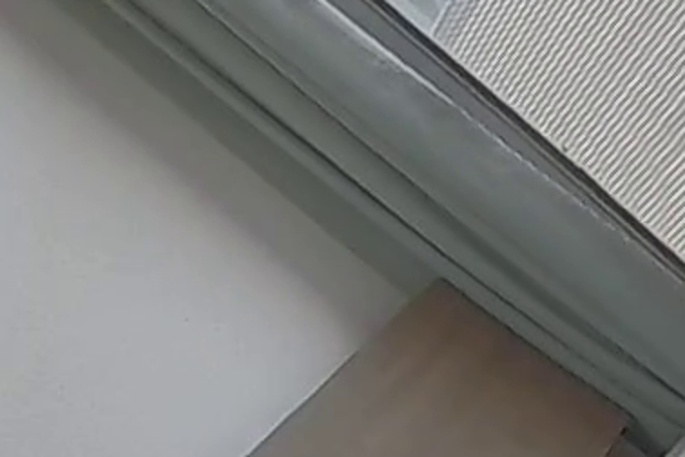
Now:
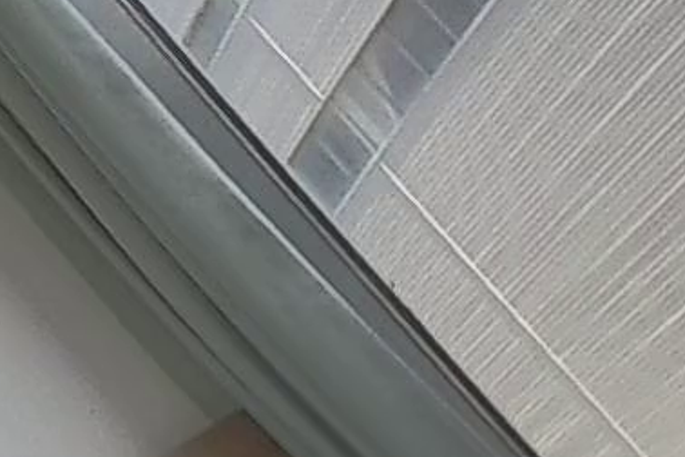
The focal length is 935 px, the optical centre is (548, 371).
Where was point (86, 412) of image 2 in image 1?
[300, 302]
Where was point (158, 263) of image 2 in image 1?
[352, 154]
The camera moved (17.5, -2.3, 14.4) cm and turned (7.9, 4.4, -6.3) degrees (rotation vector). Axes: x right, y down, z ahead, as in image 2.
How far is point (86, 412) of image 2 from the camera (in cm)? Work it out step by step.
Same point in image 1: (300, 302)
Lens distortion: too large to triangulate
Depth by eye ≈ 129.2 cm
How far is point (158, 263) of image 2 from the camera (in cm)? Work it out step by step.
Same point in image 1: (352, 154)
Lens distortion: too large to triangulate
Depth by eye ≈ 128.2 cm
